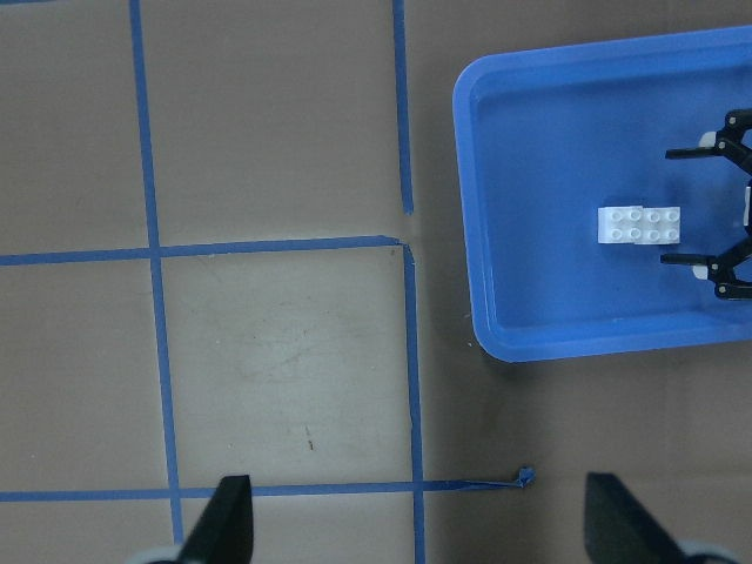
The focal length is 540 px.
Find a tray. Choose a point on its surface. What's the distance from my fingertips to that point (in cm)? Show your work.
Where the fingertips would meet: pixel (421, 479), depth ≈ 16.0 cm
Tray: pixel (586, 348), depth ≈ 48.4 cm
Forward = object depth - fingertip depth = 48.4 - 16.0 = 32.4 cm
Right of the fingertips ≈ 17.2 cm
Down from the fingertips ≈ 0.2 cm
Straight-line distance = sqrt(forward^2 + right^2 + down^2) = sqrt(32.4^2 + 17.2^2 + 0.2^2) = 36.7 cm
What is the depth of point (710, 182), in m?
0.495
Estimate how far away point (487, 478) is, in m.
0.530
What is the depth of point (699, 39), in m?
0.458
